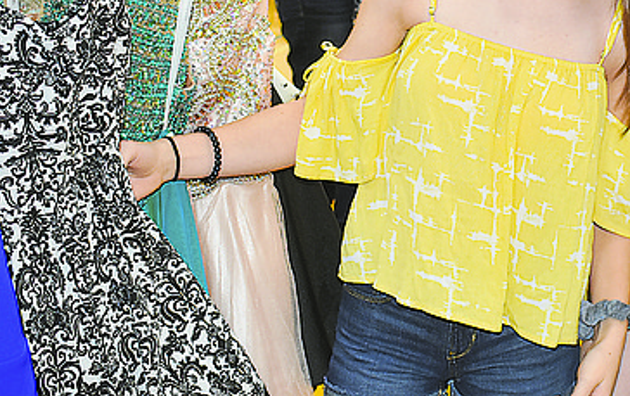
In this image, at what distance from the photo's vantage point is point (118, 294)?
4.70ft

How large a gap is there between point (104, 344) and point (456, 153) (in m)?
0.53

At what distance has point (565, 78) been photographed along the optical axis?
152 cm

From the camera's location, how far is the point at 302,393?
6.67ft

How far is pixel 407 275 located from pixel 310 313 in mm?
509

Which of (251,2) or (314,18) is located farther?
(314,18)

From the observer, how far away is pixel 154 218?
68.8 inches

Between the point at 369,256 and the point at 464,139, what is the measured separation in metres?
0.23

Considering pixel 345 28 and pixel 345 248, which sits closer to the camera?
pixel 345 248

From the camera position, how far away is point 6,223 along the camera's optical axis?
133cm

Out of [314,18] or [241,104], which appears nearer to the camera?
[241,104]

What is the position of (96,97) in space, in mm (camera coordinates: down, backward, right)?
(-125, -1402, -268)

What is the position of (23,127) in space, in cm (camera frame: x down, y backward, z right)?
(-8, -134, -34)

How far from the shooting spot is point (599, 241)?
5.30 feet

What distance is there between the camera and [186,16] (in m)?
1.66

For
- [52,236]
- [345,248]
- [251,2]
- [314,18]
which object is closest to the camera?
[52,236]

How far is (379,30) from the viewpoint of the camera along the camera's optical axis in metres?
1.61

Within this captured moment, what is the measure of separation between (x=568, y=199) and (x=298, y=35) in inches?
102

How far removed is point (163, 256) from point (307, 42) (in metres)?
2.62

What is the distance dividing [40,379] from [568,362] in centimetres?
76

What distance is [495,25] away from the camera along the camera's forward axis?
60.8 inches

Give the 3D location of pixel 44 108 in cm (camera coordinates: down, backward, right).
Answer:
(-11, -135, -32)

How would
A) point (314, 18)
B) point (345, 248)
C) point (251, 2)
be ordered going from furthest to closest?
point (314, 18), point (251, 2), point (345, 248)
